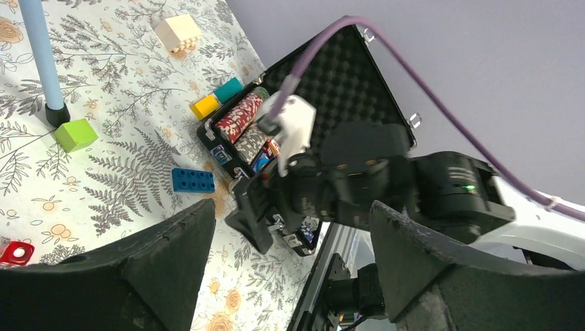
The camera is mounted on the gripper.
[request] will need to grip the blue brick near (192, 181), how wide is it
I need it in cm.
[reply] 3.2 centimetres.
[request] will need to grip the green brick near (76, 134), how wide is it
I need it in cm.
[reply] 3.5 centimetres.
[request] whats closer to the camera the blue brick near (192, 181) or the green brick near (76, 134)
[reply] The green brick.
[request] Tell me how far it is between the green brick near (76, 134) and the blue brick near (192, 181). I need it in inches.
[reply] 5.9 inches.
